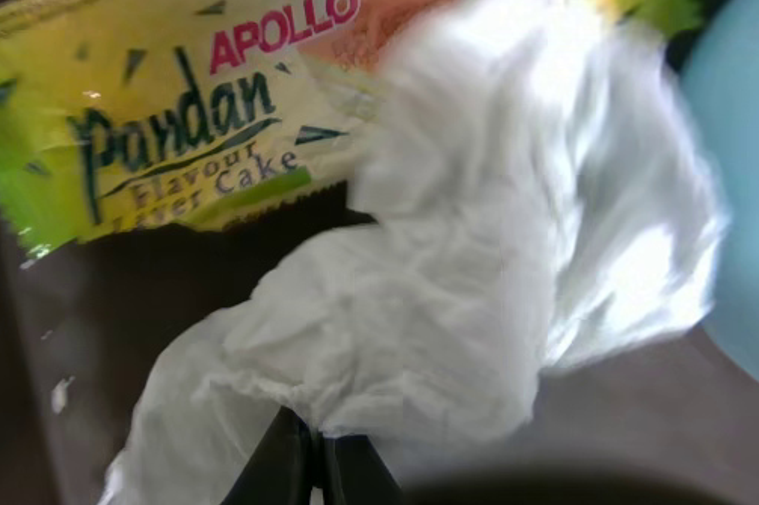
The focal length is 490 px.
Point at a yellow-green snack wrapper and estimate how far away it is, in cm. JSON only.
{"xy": [144, 104], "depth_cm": 9.1}
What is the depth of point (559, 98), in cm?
9.2
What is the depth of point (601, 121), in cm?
9.4
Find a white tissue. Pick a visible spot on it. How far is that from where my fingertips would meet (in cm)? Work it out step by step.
Where the fingertips would meet: pixel (305, 427), depth ~ 9.5 cm
White tissue: pixel (533, 263), depth ~ 9.1 cm
Ahead = object depth - fingertip depth = 9.1 - 9.5 = -0.4 cm
Right of the fingertips ~ 4.3 cm
Down from the fingertips ~ -3.2 cm
Total distance = sqrt(ahead**2 + right**2 + down**2) = sqrt((-0.4)**2 + 4.3**2 + (-3.2)**2) = 5.4 cm
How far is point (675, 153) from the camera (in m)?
0.091
